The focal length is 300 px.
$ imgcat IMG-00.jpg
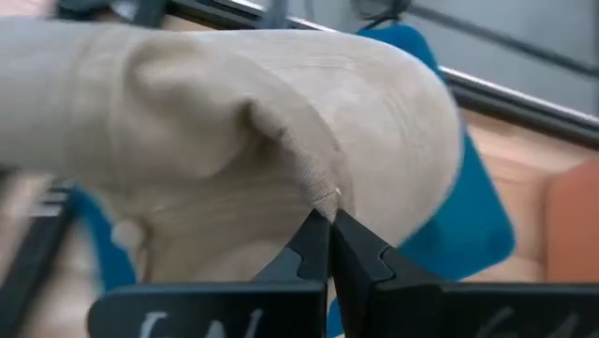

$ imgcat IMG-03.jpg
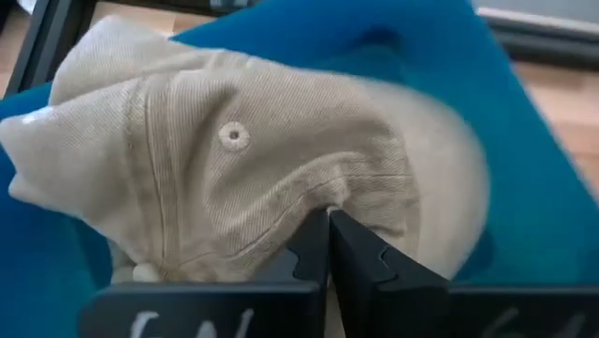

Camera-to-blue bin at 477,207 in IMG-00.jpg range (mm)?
Approximately 225 millimeters.
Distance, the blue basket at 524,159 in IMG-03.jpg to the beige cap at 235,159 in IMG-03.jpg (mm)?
Approximately 150 millimeters.
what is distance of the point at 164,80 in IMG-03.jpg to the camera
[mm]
Approximately 95 millimeters.
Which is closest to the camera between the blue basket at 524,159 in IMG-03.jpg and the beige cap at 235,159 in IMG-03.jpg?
The beige cap.
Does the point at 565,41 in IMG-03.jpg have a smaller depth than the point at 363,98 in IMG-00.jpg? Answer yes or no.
No.
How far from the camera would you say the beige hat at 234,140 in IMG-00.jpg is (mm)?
Approximately 114 millimeters.
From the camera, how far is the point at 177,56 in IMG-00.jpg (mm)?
Approximately 116 millimeters.
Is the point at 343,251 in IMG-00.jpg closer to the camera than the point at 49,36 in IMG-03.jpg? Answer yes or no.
Yes.
